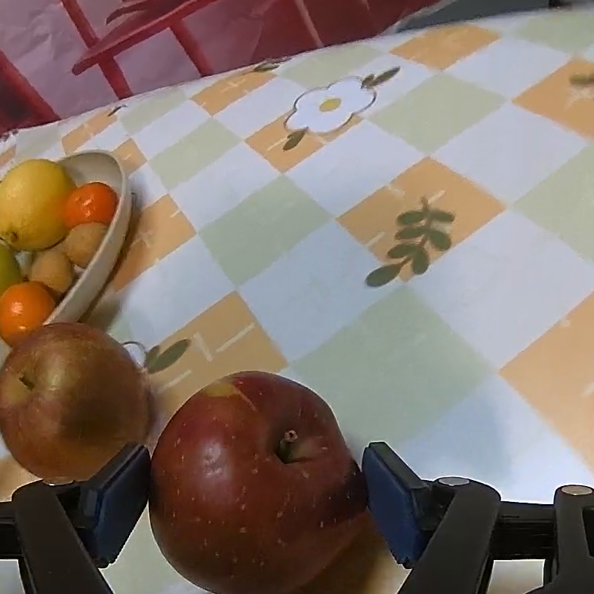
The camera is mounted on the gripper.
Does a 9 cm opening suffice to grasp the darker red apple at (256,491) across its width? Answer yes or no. yes
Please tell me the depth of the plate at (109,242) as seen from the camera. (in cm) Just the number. 28.8
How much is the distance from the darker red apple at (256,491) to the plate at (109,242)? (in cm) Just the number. 20.4
